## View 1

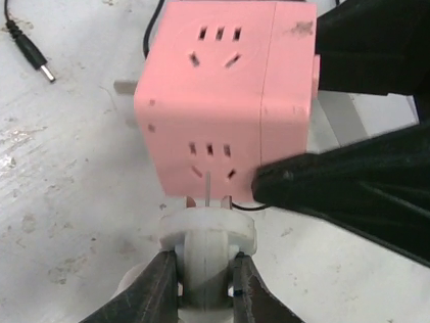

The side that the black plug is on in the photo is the left.
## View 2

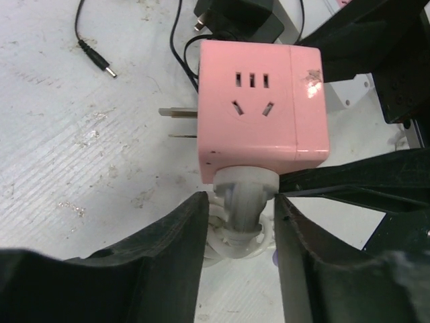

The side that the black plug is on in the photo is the left.
